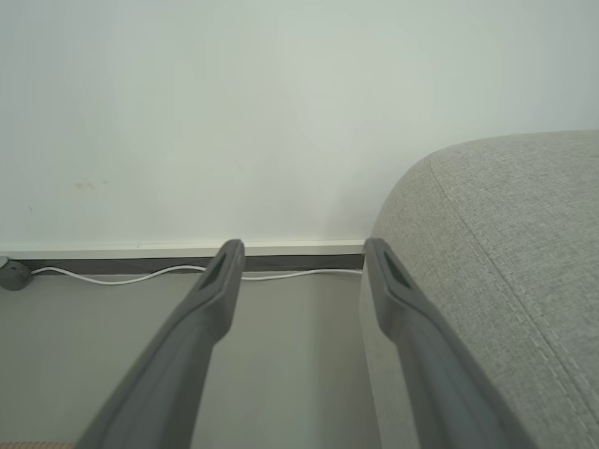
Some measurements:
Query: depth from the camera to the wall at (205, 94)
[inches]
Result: 15.3
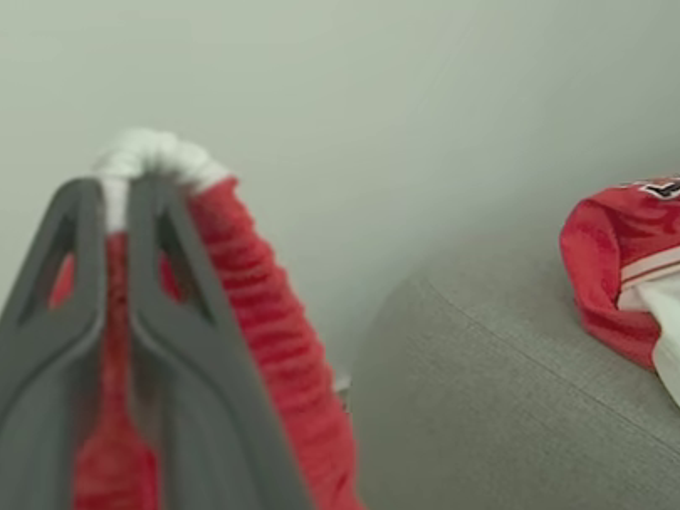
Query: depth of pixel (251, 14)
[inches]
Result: 24.8
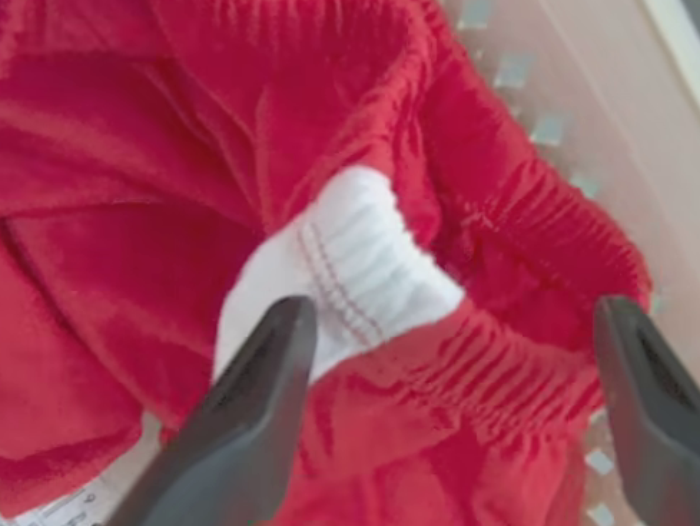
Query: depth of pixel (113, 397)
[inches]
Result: 5.4
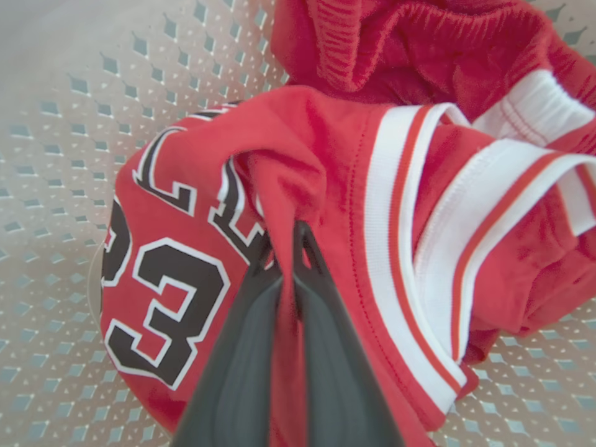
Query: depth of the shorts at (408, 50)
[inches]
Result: 4.9
